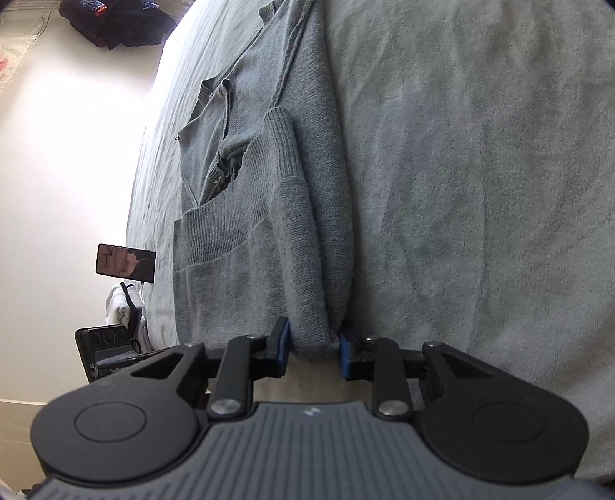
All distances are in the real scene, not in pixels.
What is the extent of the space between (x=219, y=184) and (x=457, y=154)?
0.23 meters

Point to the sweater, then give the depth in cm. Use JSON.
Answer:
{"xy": [269, 250], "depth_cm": 16.6}

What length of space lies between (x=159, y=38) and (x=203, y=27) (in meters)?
1.82

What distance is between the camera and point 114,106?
1571mm

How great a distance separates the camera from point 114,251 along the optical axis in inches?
21.86

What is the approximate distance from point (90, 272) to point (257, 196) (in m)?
1.78

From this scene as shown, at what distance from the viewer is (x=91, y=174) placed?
145.6 cm

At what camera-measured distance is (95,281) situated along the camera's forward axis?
4.589 feet

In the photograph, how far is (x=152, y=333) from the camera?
0.58 meters

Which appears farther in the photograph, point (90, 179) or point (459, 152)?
point (90, 179)

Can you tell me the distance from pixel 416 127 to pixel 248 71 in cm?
21.9

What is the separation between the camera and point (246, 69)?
251mm

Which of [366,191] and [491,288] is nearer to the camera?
[491,288]

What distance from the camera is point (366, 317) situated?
13.4 centimetres

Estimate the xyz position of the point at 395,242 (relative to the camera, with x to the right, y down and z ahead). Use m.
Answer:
(0.039, -0.006, 0.125)

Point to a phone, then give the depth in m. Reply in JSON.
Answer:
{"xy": [124, 261], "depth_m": 0.563}

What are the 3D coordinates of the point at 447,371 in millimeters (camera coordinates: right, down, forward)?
(38, 32, 68)

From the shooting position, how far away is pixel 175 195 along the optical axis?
1.454 feet
